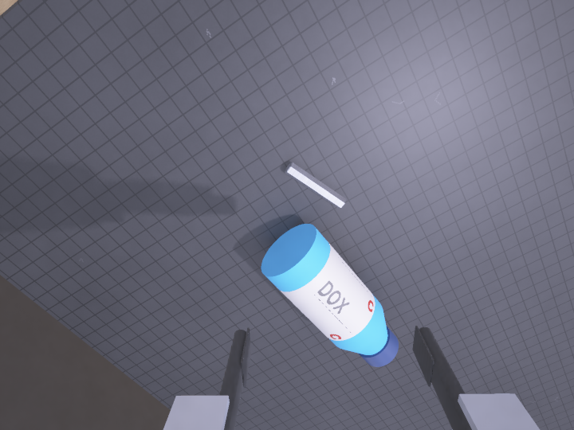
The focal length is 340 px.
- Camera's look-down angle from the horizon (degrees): 64°
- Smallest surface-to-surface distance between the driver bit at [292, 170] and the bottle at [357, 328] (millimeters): 19 mm
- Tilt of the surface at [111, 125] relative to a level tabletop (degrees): 0°
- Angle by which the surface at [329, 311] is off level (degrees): 3°
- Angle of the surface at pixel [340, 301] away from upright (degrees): 68°
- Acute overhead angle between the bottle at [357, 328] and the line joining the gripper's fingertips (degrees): 54°
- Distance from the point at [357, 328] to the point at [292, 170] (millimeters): 111 mm
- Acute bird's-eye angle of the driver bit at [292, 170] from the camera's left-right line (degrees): 36°
